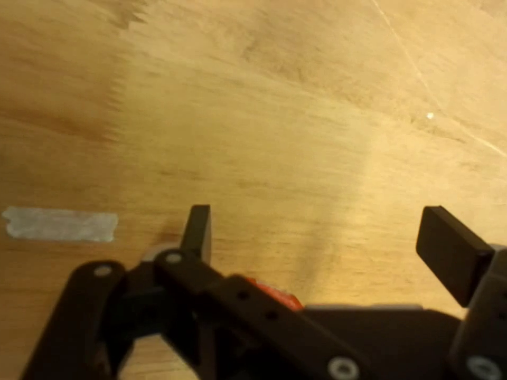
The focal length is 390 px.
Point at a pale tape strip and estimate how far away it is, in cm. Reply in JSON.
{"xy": [60, 224], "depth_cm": 15.7}
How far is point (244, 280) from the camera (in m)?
0.097
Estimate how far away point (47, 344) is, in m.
0.081
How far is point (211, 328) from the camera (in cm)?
9.3
